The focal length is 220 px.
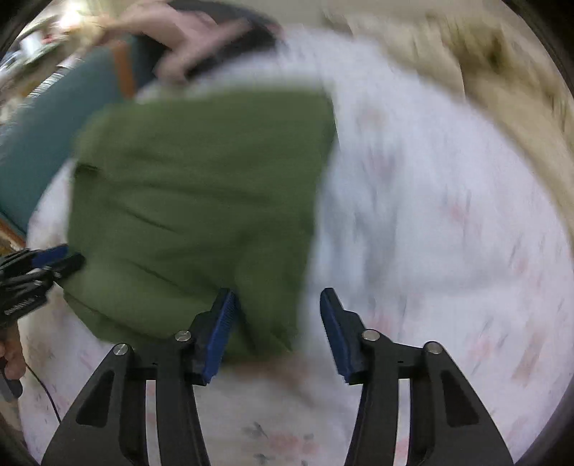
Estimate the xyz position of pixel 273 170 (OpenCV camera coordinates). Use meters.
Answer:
(-0.003, -0.041, 0.129)

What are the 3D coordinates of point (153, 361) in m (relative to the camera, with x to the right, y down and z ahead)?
(-0.046, 0.045, 0.062)

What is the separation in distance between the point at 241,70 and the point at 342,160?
0.39 metres

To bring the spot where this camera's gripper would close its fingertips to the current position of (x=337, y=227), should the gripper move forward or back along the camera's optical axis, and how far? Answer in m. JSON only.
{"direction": "forward", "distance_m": 0.028}

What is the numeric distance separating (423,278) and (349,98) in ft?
0.84

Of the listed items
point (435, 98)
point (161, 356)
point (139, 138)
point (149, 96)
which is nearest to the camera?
point (161, 356)

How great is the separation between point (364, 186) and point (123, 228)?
18.3 centimetres

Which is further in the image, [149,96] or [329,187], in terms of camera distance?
[149,96]

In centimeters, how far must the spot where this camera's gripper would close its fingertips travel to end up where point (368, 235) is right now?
7.8

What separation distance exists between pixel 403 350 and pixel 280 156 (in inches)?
4.88

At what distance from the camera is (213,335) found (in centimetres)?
7.6

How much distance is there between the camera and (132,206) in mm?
125

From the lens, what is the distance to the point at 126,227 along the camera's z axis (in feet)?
0.40

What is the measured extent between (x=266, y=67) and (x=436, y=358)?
52.9 centimetres

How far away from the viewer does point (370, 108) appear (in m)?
0.23

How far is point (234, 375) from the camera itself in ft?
0.40

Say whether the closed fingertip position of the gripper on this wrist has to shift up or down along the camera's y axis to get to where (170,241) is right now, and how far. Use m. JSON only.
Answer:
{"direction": "up", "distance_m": 0.035}

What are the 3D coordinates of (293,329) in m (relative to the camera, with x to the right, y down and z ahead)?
(0.010, 0.056, 0.127)

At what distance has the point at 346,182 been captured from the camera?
0.17 metres

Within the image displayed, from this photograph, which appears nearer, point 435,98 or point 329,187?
point 329,187

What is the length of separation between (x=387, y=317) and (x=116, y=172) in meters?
0.22

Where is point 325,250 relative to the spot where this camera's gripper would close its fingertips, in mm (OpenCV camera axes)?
(32, -28, 23)

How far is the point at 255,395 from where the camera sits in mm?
114

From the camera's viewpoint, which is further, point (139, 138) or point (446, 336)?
point (139, 138)

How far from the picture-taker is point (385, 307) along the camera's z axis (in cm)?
12.9

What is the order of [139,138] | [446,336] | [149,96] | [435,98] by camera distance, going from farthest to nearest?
[149,96] > [435,98] > [139,138] > [446,336]

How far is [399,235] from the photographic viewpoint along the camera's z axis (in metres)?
0.15
